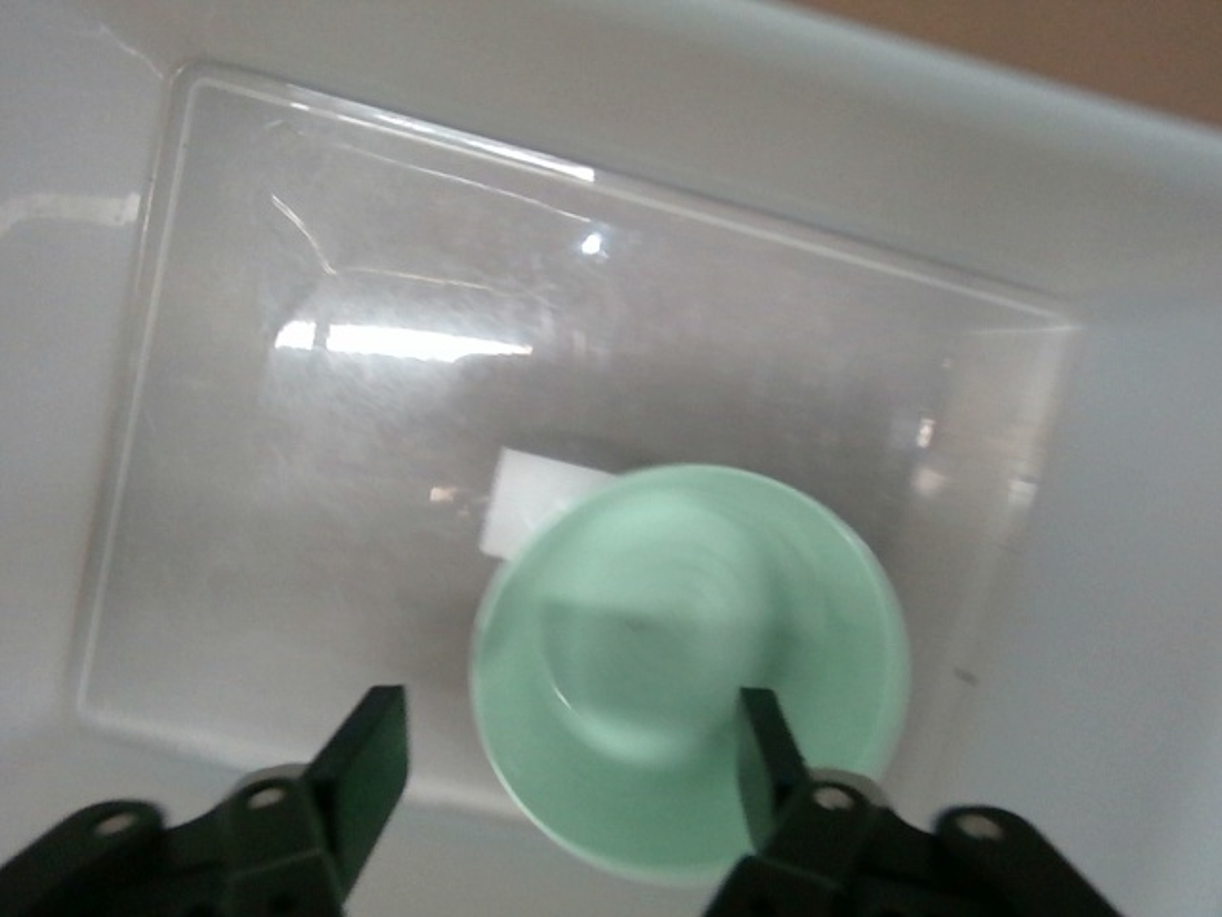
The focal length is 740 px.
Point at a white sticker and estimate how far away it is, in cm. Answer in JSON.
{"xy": [535, 501], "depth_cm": 24.8}
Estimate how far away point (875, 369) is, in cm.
24.9
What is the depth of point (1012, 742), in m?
0.23
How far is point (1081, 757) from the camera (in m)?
0.21
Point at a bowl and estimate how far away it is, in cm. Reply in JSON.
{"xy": [690, 671], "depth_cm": 25.6}
